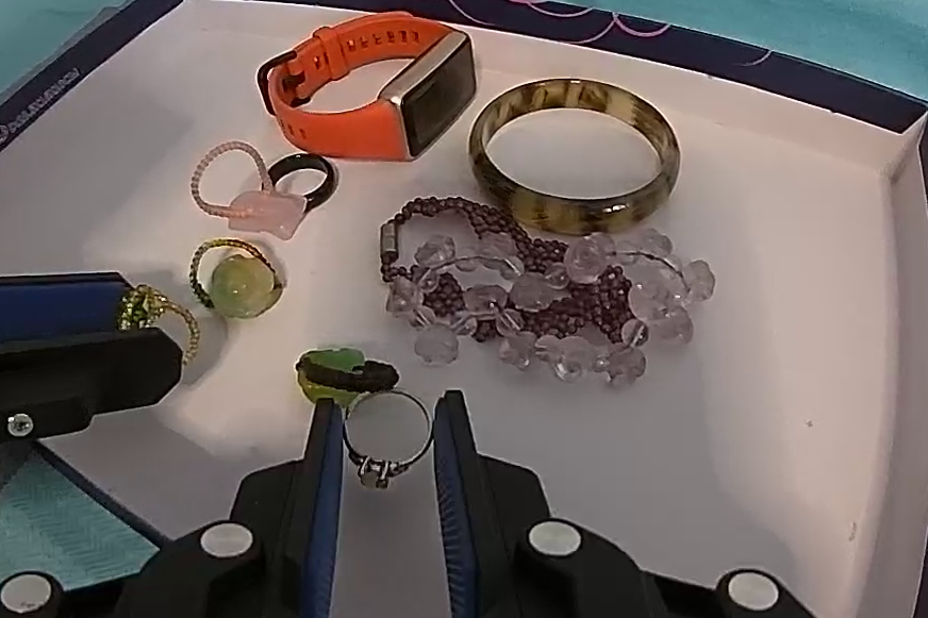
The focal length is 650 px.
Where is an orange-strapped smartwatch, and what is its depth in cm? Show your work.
Position in the image: (429, 95)
Endpoints: (267, 107), (475, 73)
Apparent size = sqrt((475 - 267)^2 + (107 - 73)^2) = 211 px
True size: about 6.6 cm
Distance from the camera = focal length * true size / apparent size = 650 * 6.6 / 211 = 20.3 cm
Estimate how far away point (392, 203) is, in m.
0.183
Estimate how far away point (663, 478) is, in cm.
12.1
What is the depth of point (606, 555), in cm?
7.4
